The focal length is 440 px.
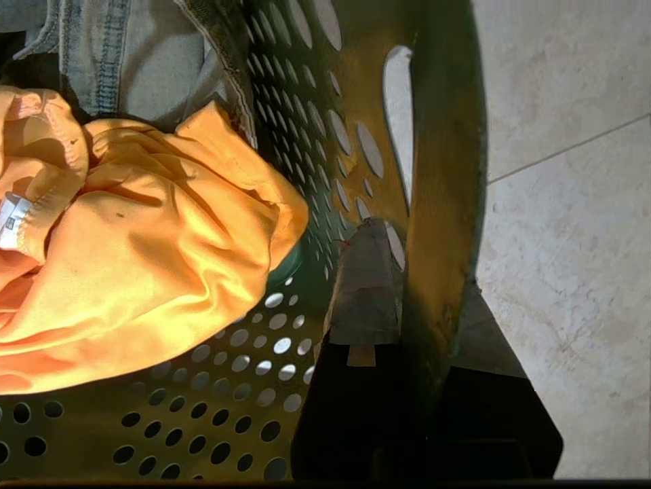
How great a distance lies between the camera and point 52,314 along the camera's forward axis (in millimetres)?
200

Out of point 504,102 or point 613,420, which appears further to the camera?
point 613,420

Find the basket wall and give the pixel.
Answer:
[442, 169]

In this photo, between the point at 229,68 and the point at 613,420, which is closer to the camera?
the point at 229,68

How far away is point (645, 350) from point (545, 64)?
1.599 feet

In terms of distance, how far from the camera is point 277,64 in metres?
0.187

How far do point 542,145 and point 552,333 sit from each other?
0.278 m

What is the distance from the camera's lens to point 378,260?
0.366 feet

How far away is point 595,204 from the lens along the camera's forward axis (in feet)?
1.643

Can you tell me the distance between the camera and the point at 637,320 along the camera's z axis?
0.601 m

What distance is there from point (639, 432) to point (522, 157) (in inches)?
23.38

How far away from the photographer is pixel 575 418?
2.222 feet

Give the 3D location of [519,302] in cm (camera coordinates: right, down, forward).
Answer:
(25.5, 7.6, 55.5)

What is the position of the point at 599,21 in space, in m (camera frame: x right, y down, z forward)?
(0.268, -0.219, 0.406)

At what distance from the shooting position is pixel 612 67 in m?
0.427

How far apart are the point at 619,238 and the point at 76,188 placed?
0.586m

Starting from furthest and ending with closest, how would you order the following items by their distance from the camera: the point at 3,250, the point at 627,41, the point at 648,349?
the point at 648,349 > the point at 627,41 > the point at 3,250

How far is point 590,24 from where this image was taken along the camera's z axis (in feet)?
1.332

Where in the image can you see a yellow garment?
[110, 245]
